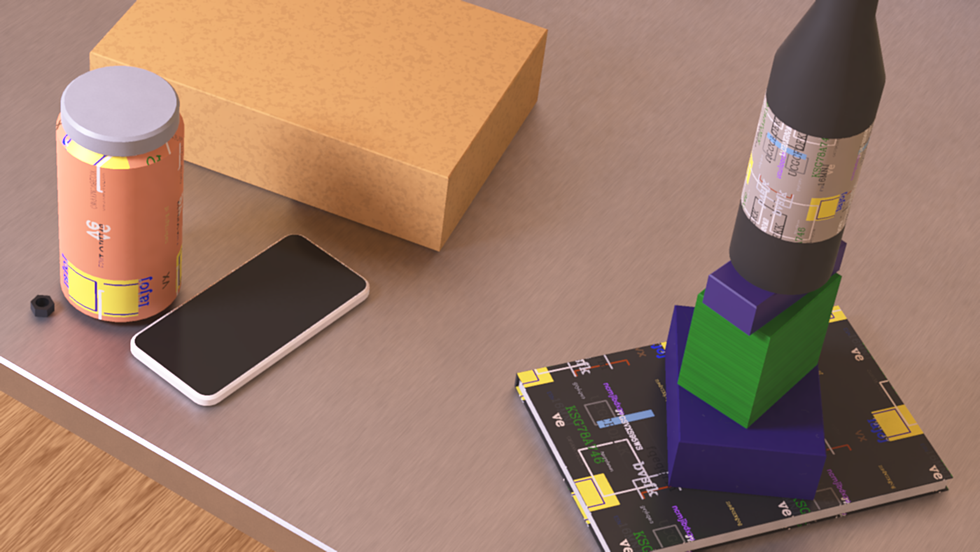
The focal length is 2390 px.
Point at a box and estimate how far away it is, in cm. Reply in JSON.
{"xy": [343, 98], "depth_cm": 155.8}
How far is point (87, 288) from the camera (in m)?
1.459
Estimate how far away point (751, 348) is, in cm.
135.9
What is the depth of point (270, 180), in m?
1.575
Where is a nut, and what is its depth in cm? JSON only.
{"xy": [42, 302], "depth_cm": 148.3}
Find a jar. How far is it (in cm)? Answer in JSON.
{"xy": [120, 193], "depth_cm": 140.0}
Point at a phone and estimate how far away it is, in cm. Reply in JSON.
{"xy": [249, 319], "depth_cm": 148.3}
